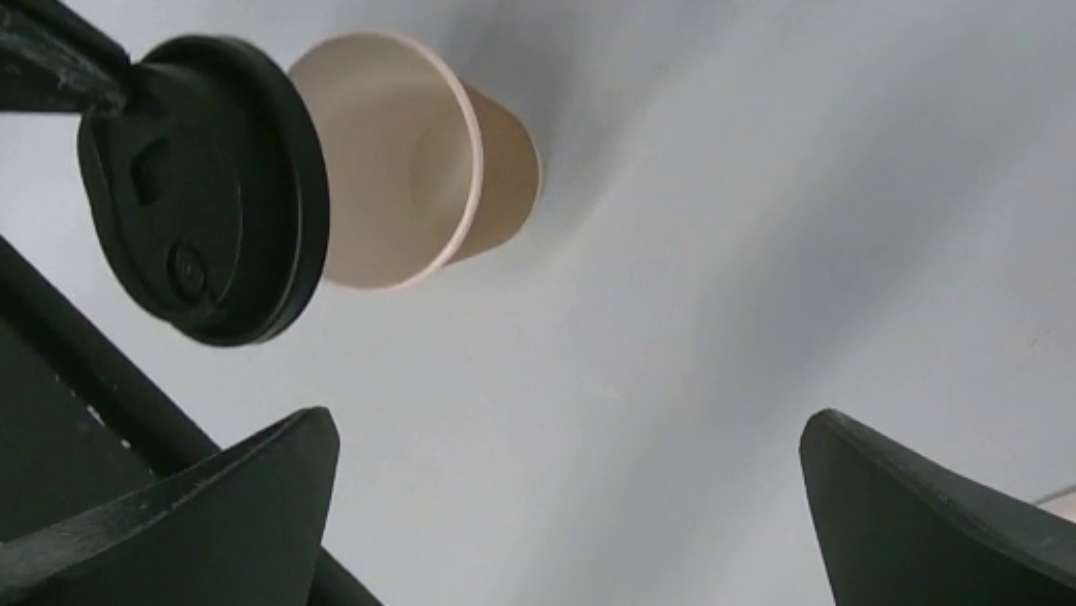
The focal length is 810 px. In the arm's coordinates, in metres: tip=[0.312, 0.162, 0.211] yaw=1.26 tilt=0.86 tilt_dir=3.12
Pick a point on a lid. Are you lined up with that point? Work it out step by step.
Lid: pixel (212, 187)
Spot straight below the gripper: (723, 339)
Error right in the image ≈ -0.111 m
Error up in the image ≈ 0.051 m
Image right, in the arm's axes = (cos(yaw), sin(yaw)) = (cos(1.26), sin(1.26)) = (0.306, 0.952)
Image up, in the arm's axes = (-sin(yaw), cos(yaw)) = (-0.952, 0.306)
Move = error right * image right + error up * image up = -0.111 * (0.306, 0.952) + 0.051 * (-0.952, 0.306) = (-0.083, -0.090) m
Target = tip + move = (0.312, 0.162) + (-0.083, -0.090) = (0.229, 0.072) m
Distance to move = sqrt((-0.083)^2 + (-0.090)^2) = 0.122 m
Lined up (within 0.02 m)? 0.122 >= 0.02, so no
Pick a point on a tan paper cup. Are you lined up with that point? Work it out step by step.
Tan paper cup: pixel (409, 158)
Spot straight below the gripper: (723, 339)
Error right in the image ≈ -0.139 m
Error up in the image ≈ 0.078 m
Image right, in the arm's axes = (cos(yaw), sin(yaw)) = (cos(1.26), sin(1.26)) = (0.306, 0.952)
Image up, in the arm's axes = (-sin(yaw), cos(yaw)) = (-0.952, 0.306)
Move = error right * image right + error up * image up = -0.139 * (0.306, 0.952) + 0.078 * (-0.952, 0.306) = (-0.117, -0.108) m
Target = tip + move = (0.312, 0.162) + (-0.117, -0.108) = (0.195, 0.054) m
Distance to move = sqrt((-0.117)^2 + (-0.108)^2) = 0.159 m
Lined up (within 0.02 m)? 0.159 >= 0.02, so no
